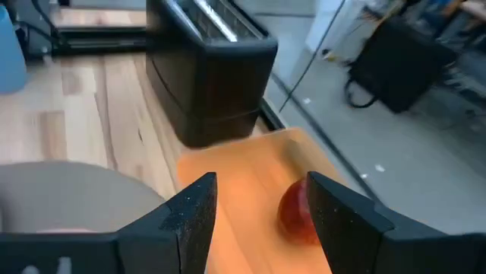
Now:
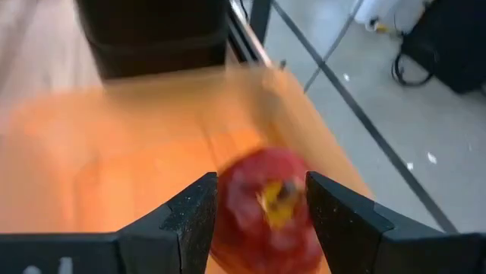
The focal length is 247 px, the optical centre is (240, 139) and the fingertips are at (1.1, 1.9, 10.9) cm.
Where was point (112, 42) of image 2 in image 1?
[199, 116]
